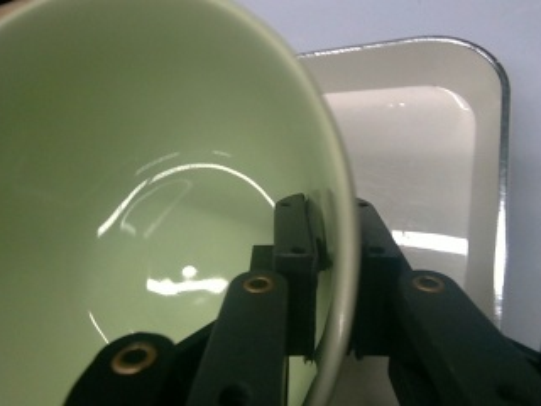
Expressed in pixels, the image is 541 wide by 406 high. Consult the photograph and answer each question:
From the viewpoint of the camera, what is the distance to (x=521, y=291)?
10.0 centimetres

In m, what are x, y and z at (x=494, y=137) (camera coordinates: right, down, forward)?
(0.070, -0.020, 0.111)

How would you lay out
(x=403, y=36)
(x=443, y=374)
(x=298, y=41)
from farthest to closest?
(x=298, y=41)
(x=403, y=36)
(x=443, y=374)

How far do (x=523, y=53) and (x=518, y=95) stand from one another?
0.069 feet

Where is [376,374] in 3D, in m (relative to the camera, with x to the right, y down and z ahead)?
(0.031, 0.051, 0.106)

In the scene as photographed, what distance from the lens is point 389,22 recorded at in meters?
0.173

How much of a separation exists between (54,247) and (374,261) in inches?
5.90

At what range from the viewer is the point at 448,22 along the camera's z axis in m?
0.158

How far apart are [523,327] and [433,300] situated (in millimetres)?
55

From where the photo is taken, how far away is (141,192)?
0.175 m

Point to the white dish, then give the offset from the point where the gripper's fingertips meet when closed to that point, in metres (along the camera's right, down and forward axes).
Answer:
(438, 127), offset (0.048, -0.034, 0.021)

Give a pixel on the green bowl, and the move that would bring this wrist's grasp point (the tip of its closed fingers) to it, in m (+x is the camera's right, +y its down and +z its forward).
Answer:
(142, 195), offset (-0.074, -0.010, 0.063)

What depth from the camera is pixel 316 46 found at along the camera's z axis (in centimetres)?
18.8

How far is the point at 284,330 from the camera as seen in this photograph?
0.058 m

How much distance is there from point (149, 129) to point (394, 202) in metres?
0.109

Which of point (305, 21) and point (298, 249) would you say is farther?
point (305, 21)

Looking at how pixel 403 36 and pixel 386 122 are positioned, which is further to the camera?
pixel 403 36

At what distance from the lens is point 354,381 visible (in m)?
0.108

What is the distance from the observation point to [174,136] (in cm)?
16.5
